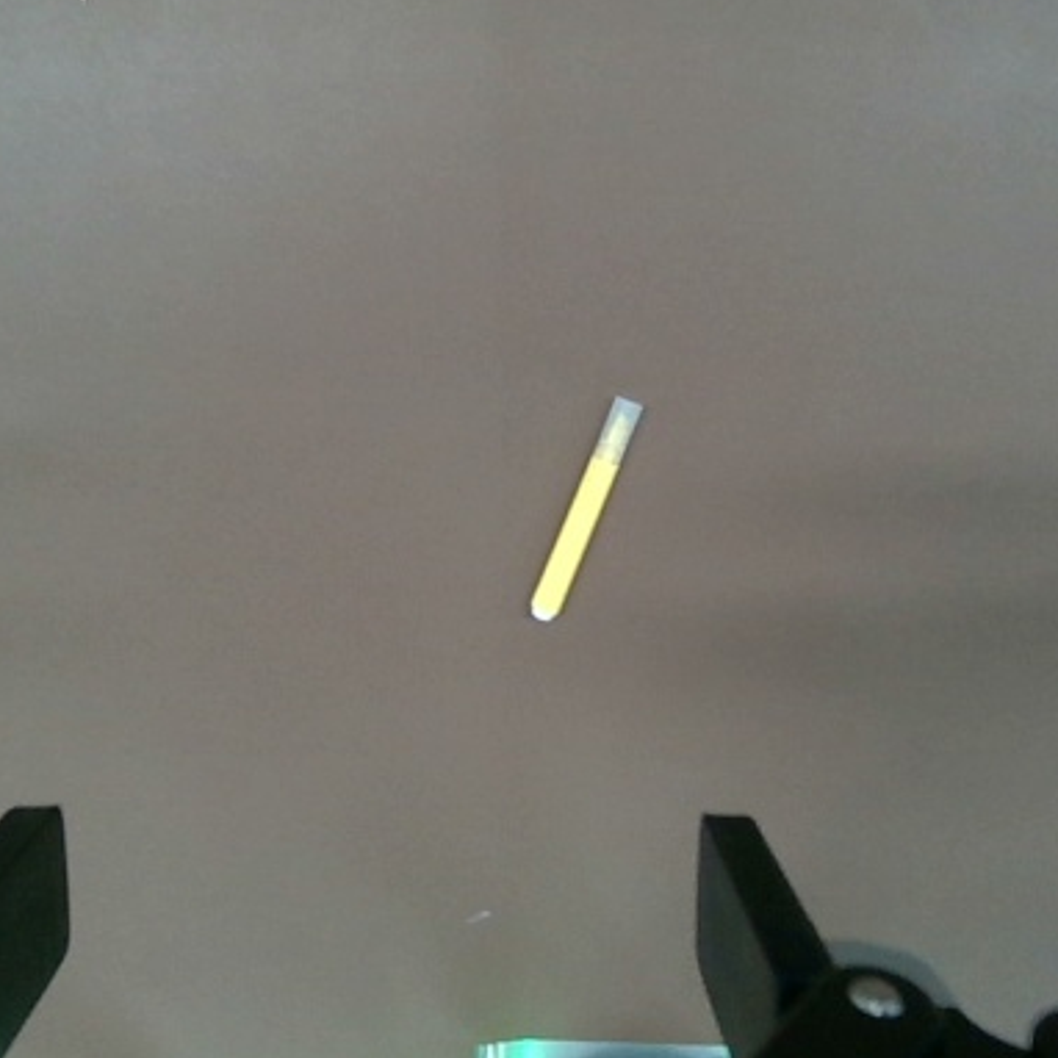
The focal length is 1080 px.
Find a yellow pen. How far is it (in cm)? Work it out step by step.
Pixel: (627, 414)
Edges: (541, 618), (630, 400)
Span in pixels = √((630 − 541)² + (618 − 400)²) = 235 px
Physical span ≈ 13.2 cm
Distance from the camera = focal length × physical span / span in pixels = 1080 × 13.2 / 235 = 60.7 cm
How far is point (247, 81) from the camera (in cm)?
55.7
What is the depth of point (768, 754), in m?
0.62
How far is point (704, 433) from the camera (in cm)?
58.0
